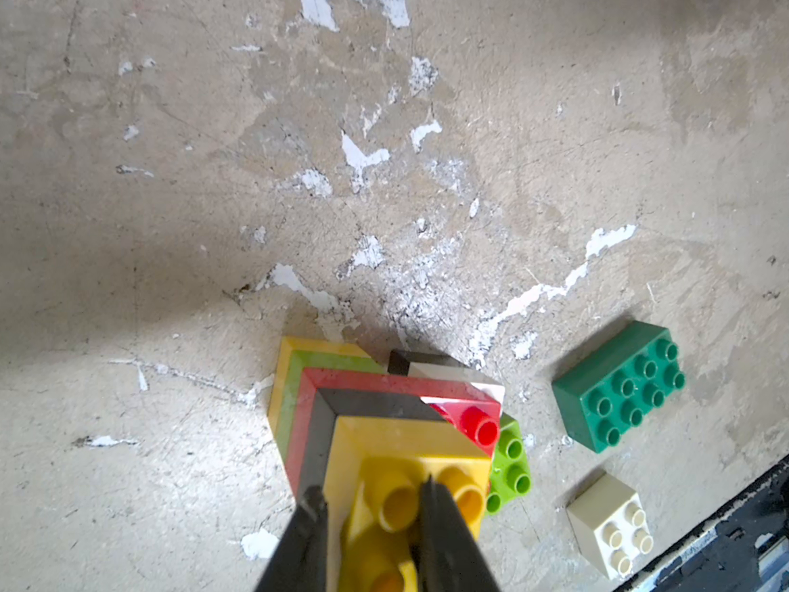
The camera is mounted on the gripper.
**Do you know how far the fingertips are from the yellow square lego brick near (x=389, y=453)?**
14 millimeters.

